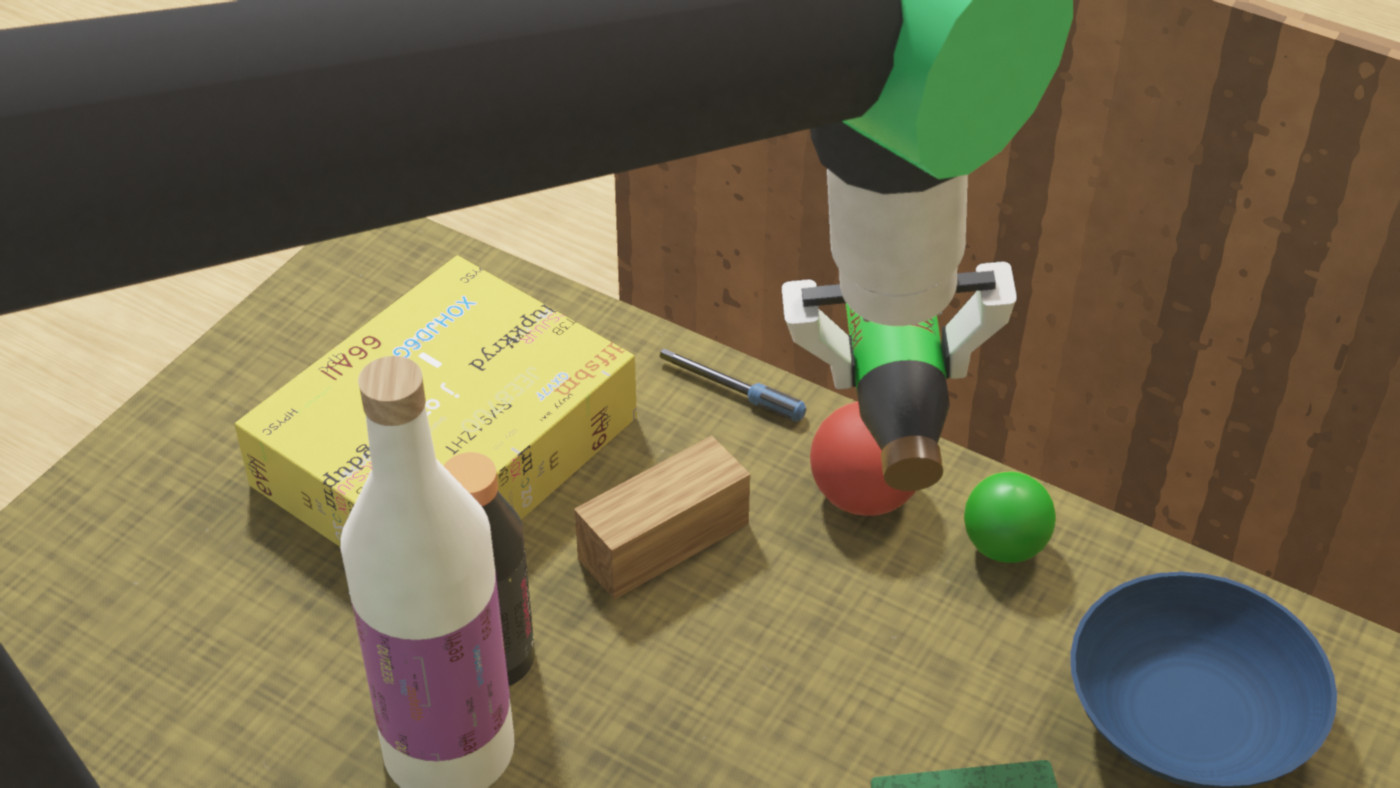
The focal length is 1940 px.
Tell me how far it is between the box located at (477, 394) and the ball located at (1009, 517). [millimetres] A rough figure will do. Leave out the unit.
344
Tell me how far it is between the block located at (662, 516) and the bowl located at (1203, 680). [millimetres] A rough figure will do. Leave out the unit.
337
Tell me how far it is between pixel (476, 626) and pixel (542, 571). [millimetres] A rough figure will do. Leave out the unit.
210
